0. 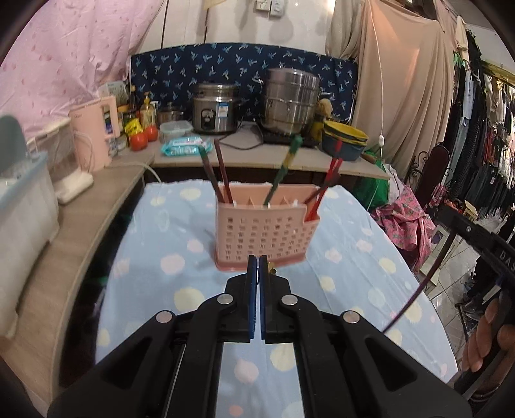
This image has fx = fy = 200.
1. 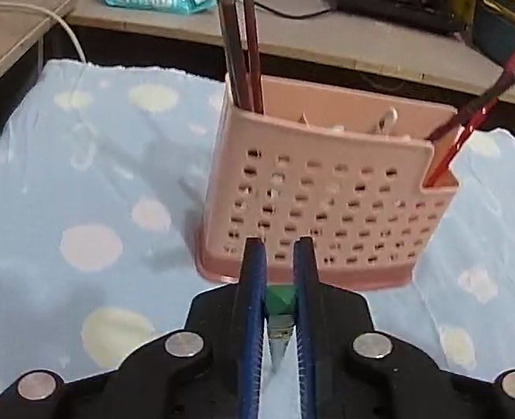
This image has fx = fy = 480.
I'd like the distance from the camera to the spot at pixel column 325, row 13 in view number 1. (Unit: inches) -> 33 inches.
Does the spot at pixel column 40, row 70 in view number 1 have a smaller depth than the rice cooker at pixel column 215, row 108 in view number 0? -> Yes.
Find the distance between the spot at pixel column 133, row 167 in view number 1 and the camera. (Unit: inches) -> 17 inches.
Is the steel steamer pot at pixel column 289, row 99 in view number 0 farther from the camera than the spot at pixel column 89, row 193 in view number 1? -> Yes.
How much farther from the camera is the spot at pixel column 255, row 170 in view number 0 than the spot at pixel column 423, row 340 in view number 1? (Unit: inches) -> 16 inches.
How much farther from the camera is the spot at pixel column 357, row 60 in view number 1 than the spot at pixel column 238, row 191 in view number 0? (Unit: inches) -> 15 inches.
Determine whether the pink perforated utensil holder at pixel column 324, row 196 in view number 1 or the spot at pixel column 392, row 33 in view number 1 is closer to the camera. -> The pink perforated utensil holder at pixel column 324, row 196 in view number 1.
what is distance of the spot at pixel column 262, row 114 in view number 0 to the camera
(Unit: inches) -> 35 inches.
